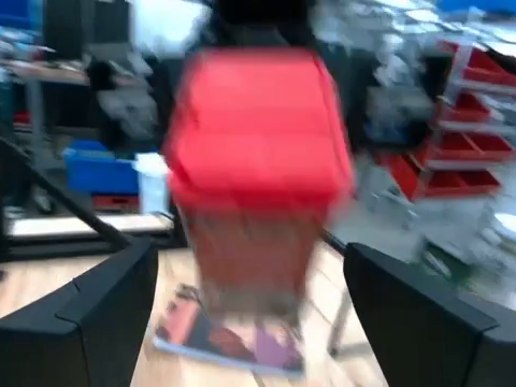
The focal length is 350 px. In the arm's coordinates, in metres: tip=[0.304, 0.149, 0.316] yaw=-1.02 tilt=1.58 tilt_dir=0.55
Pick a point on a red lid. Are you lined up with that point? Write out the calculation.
Red lid: at (275, 108)
Going straight down, the gripper lands: below the image
Offset right in the image ≈ 0.004 m
Offset up in the image ≈ 0.008 m
Image right, in the arm's axes = (cos(yaw), sin(yaw)) = (cos(-1.02), sin(-1.02)) = (0.523, -0.852)
Image up, in the arm's axes = (-sin(yaw), cos(yaw)) = (0.852, 0.523)
Move = offset right × image right + offset up × image up = 0.004 × (0.523, -0.852) + 0.008 × (0.852, 0.523) = (0.009, 0.001) m
Goal = tip + move = (0.304, 0.149) + (0.009, 0.001) = (0.313, 0.150) m
Distance to move = √(0.009² + 0.001²) = 0.009 m
Lined up (within 0.02 m)? 0.009 < 0.02, so yes
